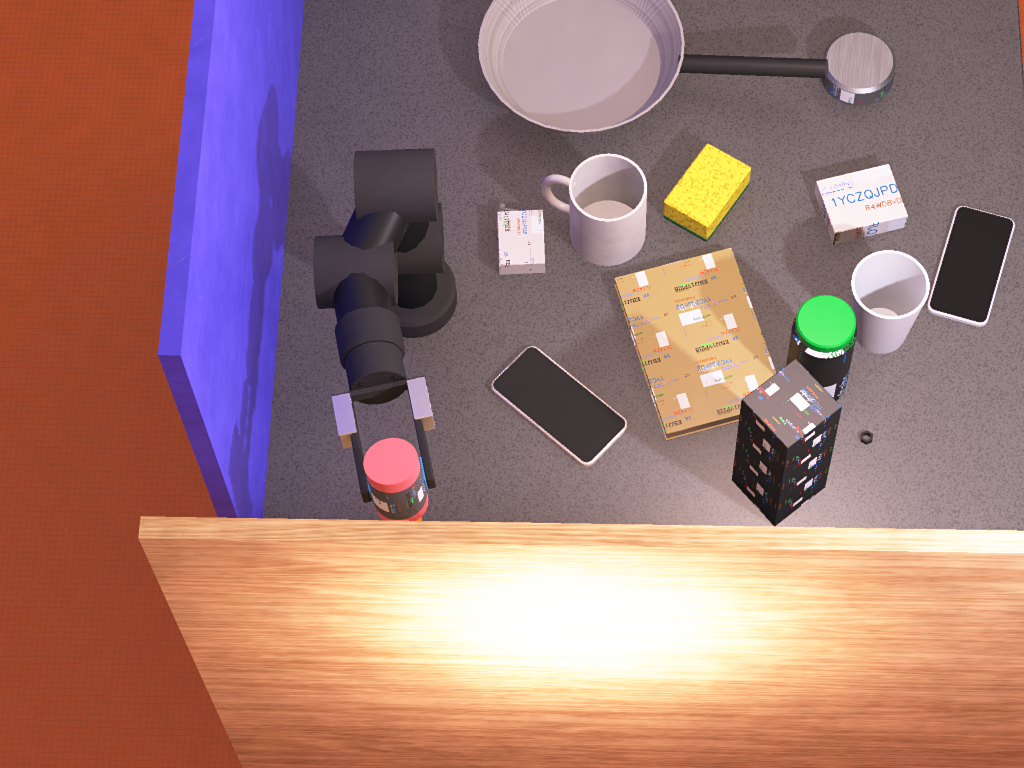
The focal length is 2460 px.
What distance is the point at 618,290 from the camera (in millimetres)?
2761

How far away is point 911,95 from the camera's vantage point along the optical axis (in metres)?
2.866

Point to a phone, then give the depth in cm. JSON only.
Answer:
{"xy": [971, 266], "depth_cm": 275.7}

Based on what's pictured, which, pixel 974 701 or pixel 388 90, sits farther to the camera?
pixel 388 90

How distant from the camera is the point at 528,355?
107.39 inches

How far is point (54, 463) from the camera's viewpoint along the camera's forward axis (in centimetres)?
362.7

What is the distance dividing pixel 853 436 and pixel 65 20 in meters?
1.803

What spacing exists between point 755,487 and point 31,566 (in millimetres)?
1353

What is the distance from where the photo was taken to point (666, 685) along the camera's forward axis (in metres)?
2.379

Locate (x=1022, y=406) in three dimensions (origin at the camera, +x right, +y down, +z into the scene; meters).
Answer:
(0.559, 0.025, 2.691)

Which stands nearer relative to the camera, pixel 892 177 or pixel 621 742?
pixel 621 742

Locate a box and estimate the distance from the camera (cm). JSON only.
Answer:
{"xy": [860, 204], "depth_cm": 277.4}

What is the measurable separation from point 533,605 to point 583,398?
1.795ft

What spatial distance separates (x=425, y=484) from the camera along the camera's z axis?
7.848ft

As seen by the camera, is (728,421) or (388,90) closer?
(728,421)

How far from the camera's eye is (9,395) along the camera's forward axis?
3.677 meters

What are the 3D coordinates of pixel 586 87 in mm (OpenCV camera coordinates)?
(87, -347, 2880)

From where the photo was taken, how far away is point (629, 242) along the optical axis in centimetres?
274.7

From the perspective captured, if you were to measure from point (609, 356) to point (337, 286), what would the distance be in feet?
1.206
